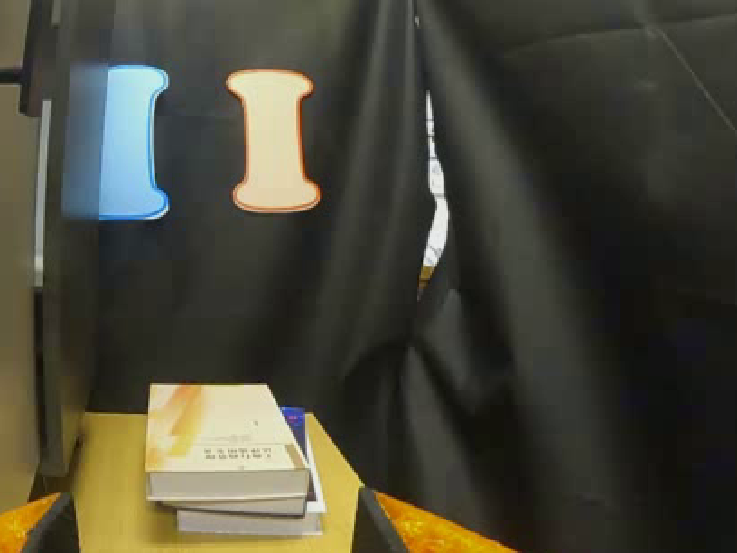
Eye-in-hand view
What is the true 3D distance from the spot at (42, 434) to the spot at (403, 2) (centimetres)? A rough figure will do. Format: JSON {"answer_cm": 117}
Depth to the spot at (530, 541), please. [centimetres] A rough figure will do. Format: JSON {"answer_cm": 86}
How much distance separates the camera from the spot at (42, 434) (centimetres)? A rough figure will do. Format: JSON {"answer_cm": 47}
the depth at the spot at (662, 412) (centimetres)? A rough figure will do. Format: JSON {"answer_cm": 69}
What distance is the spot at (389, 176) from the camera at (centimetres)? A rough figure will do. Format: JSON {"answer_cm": 116}
